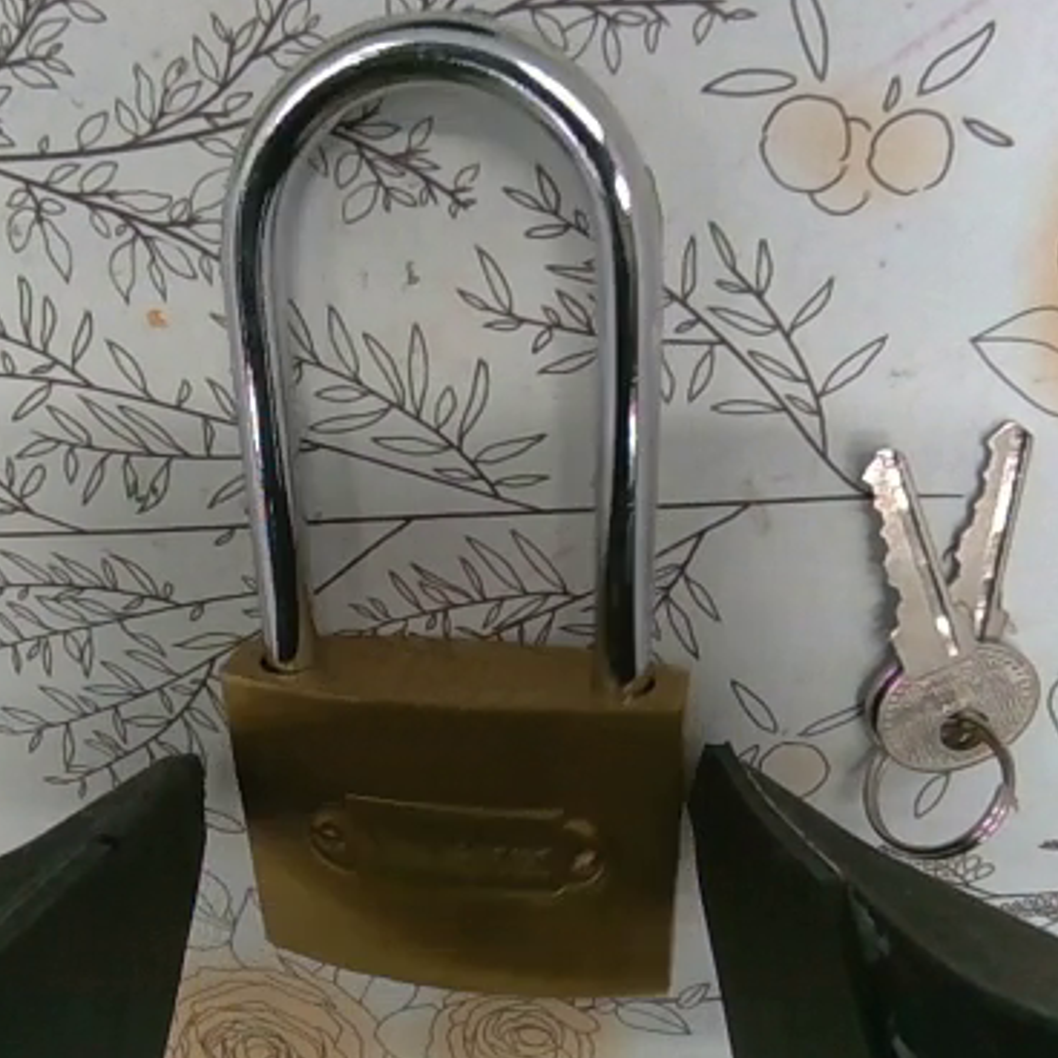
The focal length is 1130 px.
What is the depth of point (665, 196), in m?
0.118
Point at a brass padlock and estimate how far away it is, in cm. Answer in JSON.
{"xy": [464, 803], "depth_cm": 13.8}
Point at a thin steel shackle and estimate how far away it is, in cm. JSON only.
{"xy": [392, 53], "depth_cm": 11.0}
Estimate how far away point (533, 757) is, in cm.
13.3
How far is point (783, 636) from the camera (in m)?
0.140
